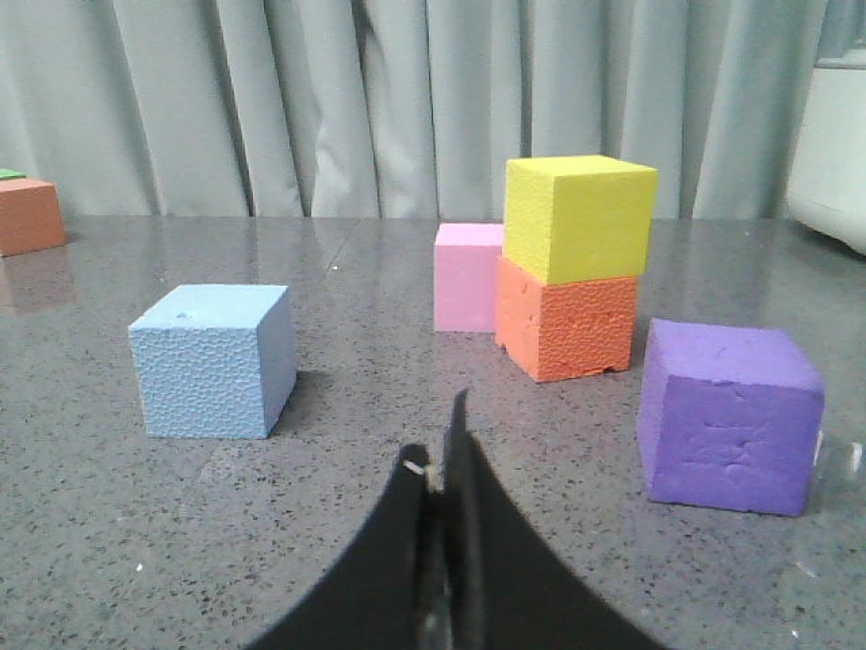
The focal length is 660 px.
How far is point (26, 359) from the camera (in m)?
0.414
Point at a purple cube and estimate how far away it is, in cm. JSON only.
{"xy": [732, 396], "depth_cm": 25.7}
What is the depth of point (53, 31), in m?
0.718
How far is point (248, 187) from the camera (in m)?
0.782
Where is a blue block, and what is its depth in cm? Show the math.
Location: (214, 355)
Edges: (134, 361), (295, 361)
Apparent size = 295 - 134 = 161 px
Real size ≈ 8.4 cm
Distance from the camera = focal length * real size / apparent size = 660 * 8.4 / 161 = 34.4 cm
